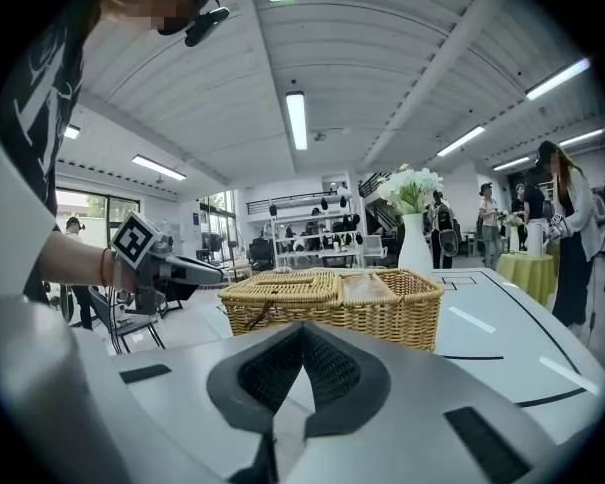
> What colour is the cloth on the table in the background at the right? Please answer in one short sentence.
The cloth is yellow.
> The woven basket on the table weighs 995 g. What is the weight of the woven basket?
995 g
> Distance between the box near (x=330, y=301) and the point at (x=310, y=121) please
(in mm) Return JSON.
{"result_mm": 2900}
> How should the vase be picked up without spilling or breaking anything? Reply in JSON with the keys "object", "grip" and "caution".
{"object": "vase", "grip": "hold it gently but firmly around the body and keep it upright", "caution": "it may be fragile and top-heavy, so move slowly and avoid knocking the flowers"}
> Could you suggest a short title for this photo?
Robot Gripper Demo in a Busy Workshop
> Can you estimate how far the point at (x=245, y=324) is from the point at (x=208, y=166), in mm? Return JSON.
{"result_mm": 3917}
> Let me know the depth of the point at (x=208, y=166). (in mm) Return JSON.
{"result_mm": 2932}
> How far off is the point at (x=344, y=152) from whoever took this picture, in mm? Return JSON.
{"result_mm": 3221}
